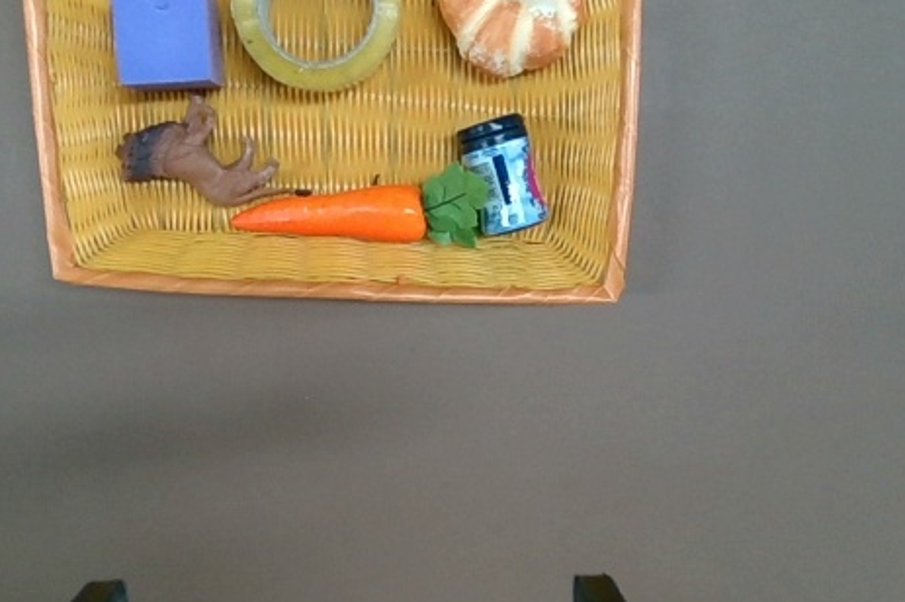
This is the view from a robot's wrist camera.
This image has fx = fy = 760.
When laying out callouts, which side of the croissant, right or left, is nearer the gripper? left
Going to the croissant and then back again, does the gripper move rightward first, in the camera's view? yes
